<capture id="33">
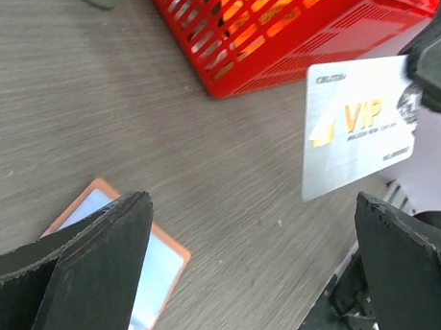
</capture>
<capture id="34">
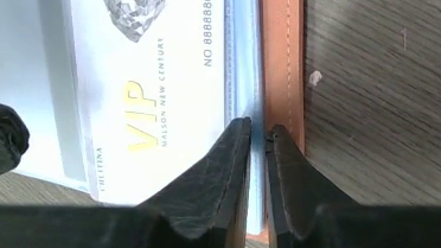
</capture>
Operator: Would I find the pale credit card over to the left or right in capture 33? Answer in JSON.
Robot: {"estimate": "right"}
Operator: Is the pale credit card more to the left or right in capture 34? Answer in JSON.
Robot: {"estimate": "left"}
